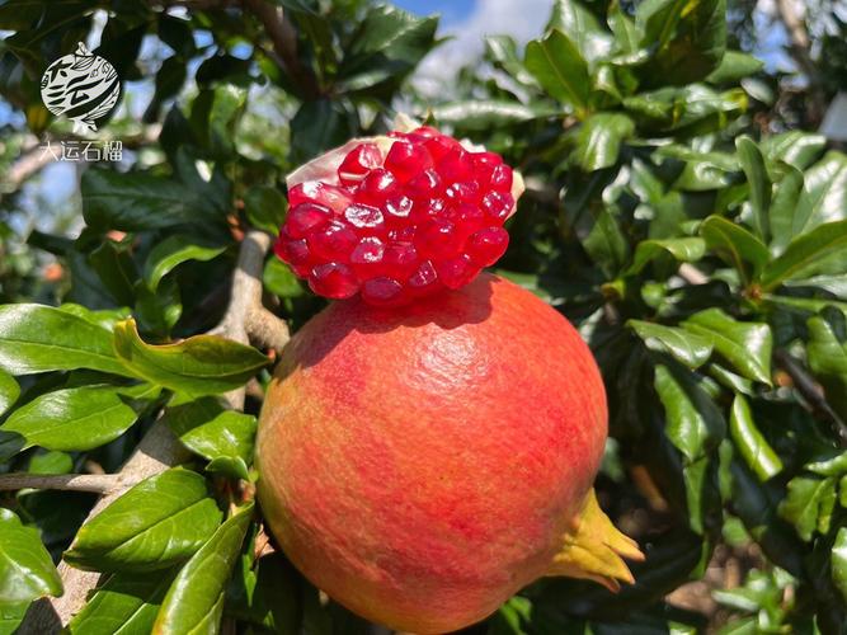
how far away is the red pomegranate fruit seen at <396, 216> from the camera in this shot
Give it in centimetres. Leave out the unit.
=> 34.2
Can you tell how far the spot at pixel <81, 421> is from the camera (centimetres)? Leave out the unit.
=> 34.7
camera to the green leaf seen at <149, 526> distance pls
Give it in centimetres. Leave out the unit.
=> 32.0
